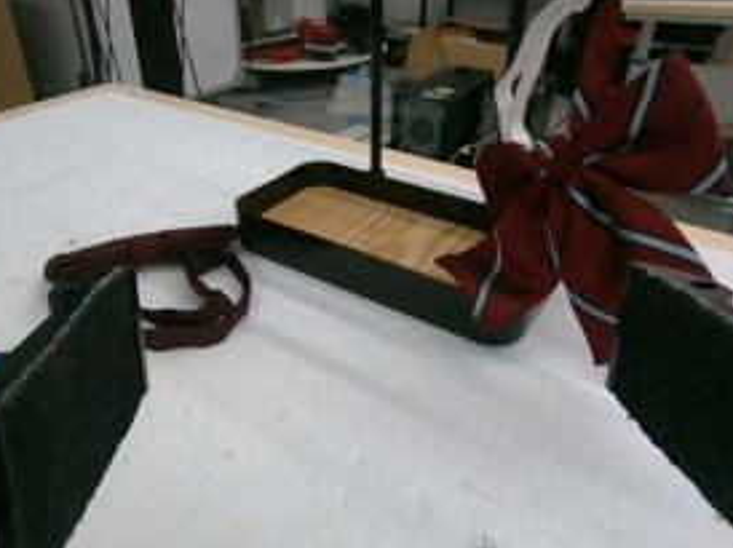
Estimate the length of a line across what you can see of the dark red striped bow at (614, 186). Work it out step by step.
Real size ≈ 13.0 cm
Endpoints: (498, 326), (698, 86)
Size in pixels = √((698 - 498)² + (326 - 86)²) = 312 px
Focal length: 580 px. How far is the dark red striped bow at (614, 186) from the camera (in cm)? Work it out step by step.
Depth = focal length × real size / size in pixels = 580 × 13.0 / 312 = 24.2 cm
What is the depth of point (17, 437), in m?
0.064
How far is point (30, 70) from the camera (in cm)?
231.1
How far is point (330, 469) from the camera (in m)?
0.242
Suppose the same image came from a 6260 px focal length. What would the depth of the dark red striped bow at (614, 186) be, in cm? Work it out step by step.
Depth = focal length × real size / size in pixels = 6260 × 13.0 / 312 = 260.8 cm
